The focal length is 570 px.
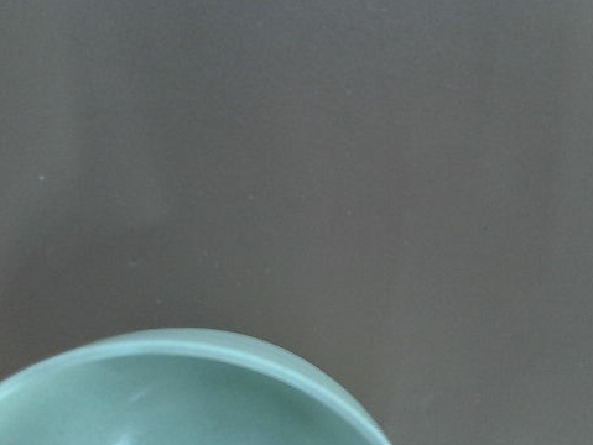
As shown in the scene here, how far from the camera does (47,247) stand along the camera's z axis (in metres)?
0.186

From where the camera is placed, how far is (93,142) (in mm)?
181

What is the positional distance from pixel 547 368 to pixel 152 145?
0.147 m

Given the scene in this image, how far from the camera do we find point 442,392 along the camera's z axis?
187 millimetres

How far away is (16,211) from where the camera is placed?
0.606 ft

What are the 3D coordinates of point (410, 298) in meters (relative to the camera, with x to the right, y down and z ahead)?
(0.037, 0.025, 0.184)

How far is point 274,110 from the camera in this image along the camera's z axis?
0.177 m

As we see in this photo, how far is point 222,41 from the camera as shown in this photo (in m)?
0.175

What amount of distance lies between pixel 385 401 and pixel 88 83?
13.8 centimetres

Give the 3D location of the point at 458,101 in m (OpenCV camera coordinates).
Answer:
(0.050, -0.037, 0.175)

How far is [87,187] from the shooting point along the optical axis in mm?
183

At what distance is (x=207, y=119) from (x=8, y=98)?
0.061 meters

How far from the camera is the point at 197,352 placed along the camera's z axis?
7.04 inches

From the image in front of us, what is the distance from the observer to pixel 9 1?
0.176 metres

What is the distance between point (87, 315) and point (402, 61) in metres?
0.128

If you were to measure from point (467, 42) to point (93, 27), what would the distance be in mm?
112

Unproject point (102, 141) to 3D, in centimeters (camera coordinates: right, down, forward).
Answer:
(-6.0, -2.5, 18.1)

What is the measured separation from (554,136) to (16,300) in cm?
17.8
